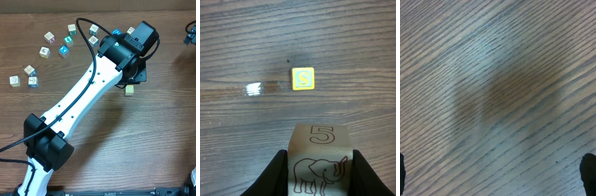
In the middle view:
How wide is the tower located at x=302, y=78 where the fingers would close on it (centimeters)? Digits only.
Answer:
3.3
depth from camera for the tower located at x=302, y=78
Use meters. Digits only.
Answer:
0.245
